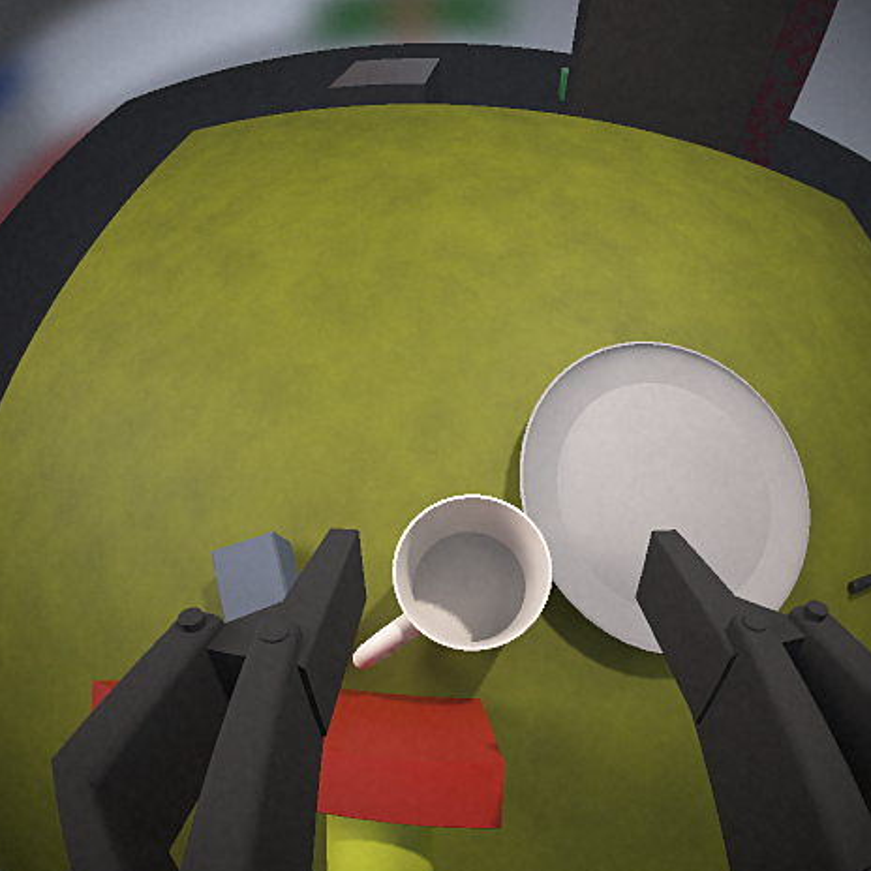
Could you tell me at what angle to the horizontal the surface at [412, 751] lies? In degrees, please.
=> 89
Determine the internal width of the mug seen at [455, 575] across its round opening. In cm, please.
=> 6.9
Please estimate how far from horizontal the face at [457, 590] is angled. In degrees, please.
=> 0
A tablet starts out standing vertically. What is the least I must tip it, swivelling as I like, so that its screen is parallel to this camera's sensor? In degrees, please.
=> 64
